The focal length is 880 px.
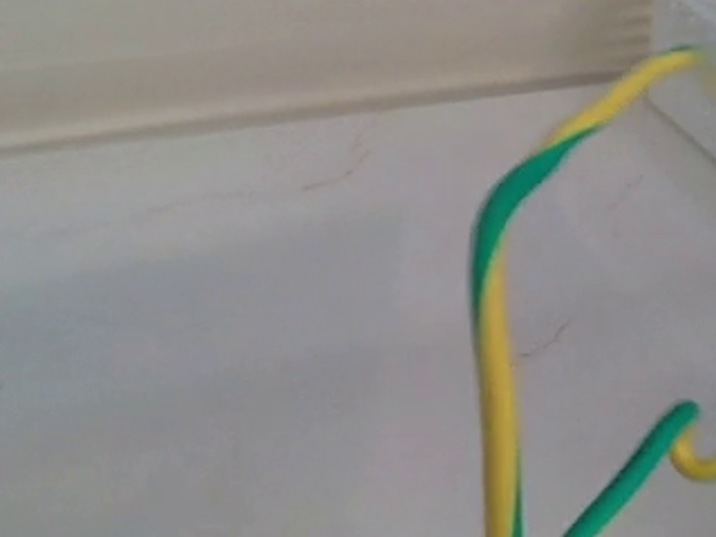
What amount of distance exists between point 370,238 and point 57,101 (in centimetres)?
20.2

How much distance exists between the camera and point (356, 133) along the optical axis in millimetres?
584

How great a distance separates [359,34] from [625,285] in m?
0.247

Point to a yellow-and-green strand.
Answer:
(493, 323)

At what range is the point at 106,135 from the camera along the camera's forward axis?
0.564m

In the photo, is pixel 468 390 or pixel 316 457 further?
pixel 468 390

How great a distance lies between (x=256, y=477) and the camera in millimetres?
379

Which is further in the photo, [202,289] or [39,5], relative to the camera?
[39,5]

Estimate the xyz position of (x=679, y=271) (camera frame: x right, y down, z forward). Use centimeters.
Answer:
(19.4, 0.2, 51.4)

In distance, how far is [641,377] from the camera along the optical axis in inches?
17.57

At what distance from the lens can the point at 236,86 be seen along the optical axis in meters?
0.589

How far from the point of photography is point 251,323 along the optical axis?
446mm

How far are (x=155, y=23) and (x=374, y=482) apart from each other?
308 millimetres

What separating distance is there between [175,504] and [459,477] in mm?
122

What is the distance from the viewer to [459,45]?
2.109 ft

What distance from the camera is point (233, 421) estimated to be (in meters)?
0.400

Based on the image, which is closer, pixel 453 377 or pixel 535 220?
pixel 453 377

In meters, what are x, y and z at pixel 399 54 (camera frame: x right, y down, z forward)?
(0.030, -0.148, 0.627)
